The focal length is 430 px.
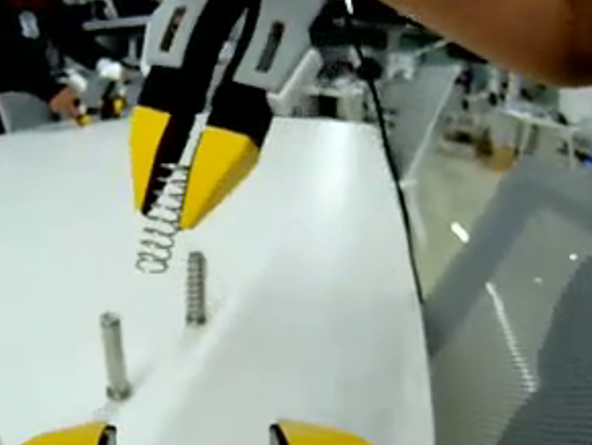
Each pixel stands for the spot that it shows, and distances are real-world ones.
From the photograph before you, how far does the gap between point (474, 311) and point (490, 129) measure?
5458mm

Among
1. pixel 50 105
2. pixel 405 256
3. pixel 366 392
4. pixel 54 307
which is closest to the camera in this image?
pixel 366 392

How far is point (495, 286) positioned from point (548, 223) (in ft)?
0.21

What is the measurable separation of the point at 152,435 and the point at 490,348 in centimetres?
23.8

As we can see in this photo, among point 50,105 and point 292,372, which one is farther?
point 50,105

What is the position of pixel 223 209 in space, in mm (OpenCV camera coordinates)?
(-99, -18, 588)

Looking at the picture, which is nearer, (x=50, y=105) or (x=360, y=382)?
(x=360, y=382)

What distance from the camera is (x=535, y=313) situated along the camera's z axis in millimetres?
263

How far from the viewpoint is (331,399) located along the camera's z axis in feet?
0.86

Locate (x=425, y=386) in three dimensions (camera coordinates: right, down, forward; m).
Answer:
(0.096, 0.111, 0.280)

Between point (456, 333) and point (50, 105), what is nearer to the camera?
point (456, 333)

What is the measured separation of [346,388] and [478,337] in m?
0.12

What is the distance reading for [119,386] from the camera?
0.23m

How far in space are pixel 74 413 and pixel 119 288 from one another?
0.516 feet

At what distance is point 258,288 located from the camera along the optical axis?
388mm

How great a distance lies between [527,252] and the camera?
299 millimetres

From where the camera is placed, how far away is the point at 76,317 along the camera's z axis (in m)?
0.30

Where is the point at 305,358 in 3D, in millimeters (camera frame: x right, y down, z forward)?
(9, 96, 300)

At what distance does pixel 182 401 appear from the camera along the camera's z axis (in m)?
0.24

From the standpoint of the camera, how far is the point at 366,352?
314 millimetres

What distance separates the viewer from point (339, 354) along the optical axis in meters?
0.31

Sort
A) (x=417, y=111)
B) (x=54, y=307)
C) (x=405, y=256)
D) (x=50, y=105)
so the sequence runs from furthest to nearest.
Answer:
(x=50, y=105) → (x=417, y=111) → (x=405, y=256) → (x=54, y=307)

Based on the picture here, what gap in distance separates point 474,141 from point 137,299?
5558 millimetres
